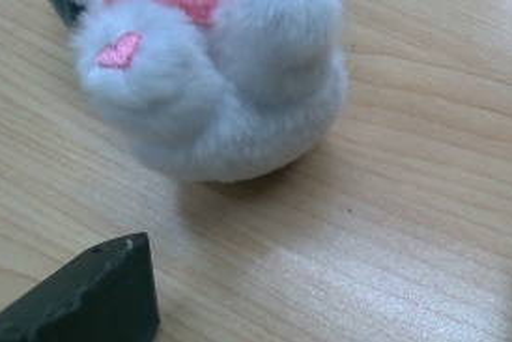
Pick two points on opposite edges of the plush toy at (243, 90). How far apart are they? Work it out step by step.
Actual size ≈ 5.3 cm
Opposite edges: (86, 90), (344, 90)
Apparent size = 344 - 86 = 258 px
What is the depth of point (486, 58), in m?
0.136
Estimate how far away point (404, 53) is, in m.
0.137
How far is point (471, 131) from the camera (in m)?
0.122
